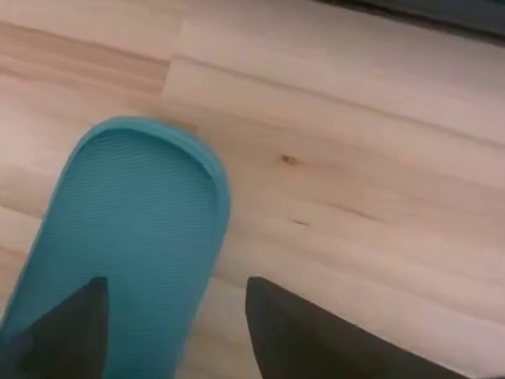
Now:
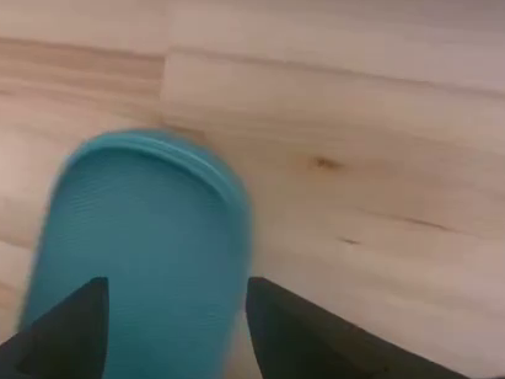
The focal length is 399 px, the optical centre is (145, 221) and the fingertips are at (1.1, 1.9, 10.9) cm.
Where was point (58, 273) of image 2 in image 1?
[59, 242]
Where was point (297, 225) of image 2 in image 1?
[263, 208]
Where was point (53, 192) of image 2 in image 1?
[65, 166]
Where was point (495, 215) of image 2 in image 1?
[410, 212]
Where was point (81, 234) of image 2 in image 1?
[83, 203]
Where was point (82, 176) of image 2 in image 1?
[94, 153]
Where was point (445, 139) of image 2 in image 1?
[378, 151]
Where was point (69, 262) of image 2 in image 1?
[71, 233]
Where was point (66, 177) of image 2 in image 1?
[79, 154]
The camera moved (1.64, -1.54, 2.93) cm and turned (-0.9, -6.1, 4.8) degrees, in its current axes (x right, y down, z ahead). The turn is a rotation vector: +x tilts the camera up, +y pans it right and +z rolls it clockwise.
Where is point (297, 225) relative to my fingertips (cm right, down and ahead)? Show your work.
Same point in image 1: (263, 208)
Lens distortion: small
Without the rotation = (263, 208) rotated by (0.9, 6.1, -4.8) degrees = (309, 189)
Disparity in y = 189 - 225 = -36 px
Pixels from centre = 189 - 221 = -32 px
Depth = (focal length * move down - pixels from centre * move ahead) / disparity = (399 * (-1.54) - (-32) * 2.93) / (-36) = (-614.46 - (-93.76)) / (-36) = -520.7 / (-36) = 14.5 cm
Right of the camera = (x - centre x) * depth / focal length = (297 - 145) * 14.5 / 399 = 5.5 cm
Down from the camera = (y - centre y) * depth / focal length = (225 - 221) * 14.5 / 399 = 0.1 cm
Offset = (right, down, depth) - fingertips = (5.5, 0.1, 14.5) - (1.1, 1.9, 10.9) = (4.4, -1.8, 3.6) cm
Would the fingertips close on that exact spot? no
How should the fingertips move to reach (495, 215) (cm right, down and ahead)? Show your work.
Same point in image 1: (410, 212)
Lens distortion: small
Without the rotation = (410, 212) rotated by (0.9, 6.1, -4.8) degrees = (474, 179)
Disparity in y = 179 - 215 = -36 px
Pixels from centre = 179 - 221 = -42 px
Depth = (focal length * move down - pixels from centre * move ahead) / disparity = (399 * (-1.54) - (-42) * 2.93) / (-36) = (-614.46 - (-123.06)) / (-36) = -491.4 / (-36) = 13.6 cm
Right of the camera ~ 12.1 cm
Down from the camera ~ -0.2 cm
Offset = (right, down, depth) - fingertips = (12.1, -0.2, 13.6) - (1.1, 1.9, 10.9) = (11.0, -2.1, 2.7) cm
Would the fingertips close on that exact spot? no
